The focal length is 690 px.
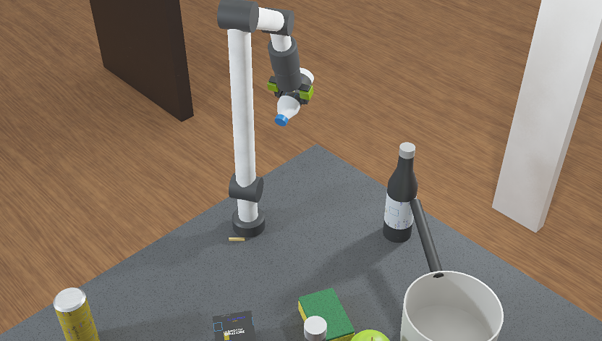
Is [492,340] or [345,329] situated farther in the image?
[345,329]

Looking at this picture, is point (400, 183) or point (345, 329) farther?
point (400, 183)

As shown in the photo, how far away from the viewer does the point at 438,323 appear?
50.12 inches

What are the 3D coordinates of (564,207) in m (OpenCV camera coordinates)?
(0.995, 0.139, 2.593)

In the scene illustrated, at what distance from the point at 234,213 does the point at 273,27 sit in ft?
1.30

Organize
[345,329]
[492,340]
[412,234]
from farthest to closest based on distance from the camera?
[412,234]
[345,329]
[492,340]

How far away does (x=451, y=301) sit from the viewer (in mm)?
1296

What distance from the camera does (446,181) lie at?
8.887 feet

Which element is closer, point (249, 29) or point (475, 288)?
point (249, 29)

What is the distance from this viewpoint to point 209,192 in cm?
265.9

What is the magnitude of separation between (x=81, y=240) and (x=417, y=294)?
1.56 meters

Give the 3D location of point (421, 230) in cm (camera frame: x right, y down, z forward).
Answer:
(23.0, 11.5, 131.1)

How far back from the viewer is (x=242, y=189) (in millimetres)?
1375

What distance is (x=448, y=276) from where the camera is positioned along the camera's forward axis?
49.50 inches

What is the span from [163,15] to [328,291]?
173.3 centimetres

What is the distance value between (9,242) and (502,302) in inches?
72.10

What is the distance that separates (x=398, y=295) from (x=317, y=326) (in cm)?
45.7

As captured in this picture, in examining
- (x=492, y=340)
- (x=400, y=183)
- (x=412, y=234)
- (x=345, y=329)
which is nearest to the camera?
(x=492, y=340)

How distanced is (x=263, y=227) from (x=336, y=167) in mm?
268

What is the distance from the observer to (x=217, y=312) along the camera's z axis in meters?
1.30

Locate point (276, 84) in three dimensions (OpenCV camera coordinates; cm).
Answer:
(-5.9, -20.2, 161.1)

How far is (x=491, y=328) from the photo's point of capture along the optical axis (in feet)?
4.05

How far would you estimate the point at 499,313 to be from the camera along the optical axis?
1192mm
